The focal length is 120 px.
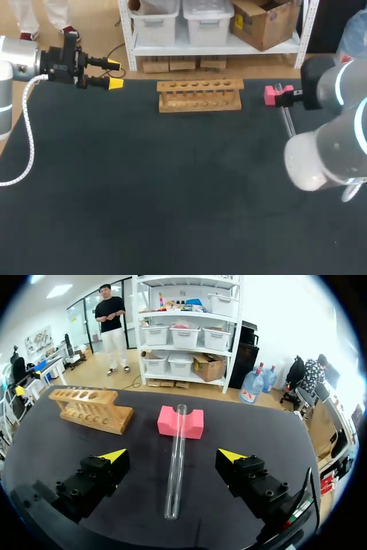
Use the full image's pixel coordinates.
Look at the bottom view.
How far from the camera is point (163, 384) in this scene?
1.642m

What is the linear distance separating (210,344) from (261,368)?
0.901 meters

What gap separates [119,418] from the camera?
234 mm

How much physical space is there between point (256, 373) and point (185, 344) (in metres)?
0.911

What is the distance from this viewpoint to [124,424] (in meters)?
0.231

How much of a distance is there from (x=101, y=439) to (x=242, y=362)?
168.5 centimetres

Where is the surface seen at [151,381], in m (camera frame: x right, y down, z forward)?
(-0.359, -0.381, 1.683)

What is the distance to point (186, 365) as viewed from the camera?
4.627ft

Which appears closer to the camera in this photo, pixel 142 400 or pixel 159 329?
pixel 142 400

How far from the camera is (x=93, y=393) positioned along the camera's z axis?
189 millimetres

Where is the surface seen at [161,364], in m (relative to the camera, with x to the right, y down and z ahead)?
(-0.188, -0.558, 1.465)

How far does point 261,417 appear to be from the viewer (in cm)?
26.5

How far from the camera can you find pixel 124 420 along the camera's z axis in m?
0.235

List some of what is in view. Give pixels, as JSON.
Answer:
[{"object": "clear glass test tube", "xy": [176, 473]}]

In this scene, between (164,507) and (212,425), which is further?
(212,425)

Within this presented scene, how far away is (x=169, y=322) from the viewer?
1.422m

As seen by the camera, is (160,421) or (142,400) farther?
(142,400)

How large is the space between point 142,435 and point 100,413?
0.114m
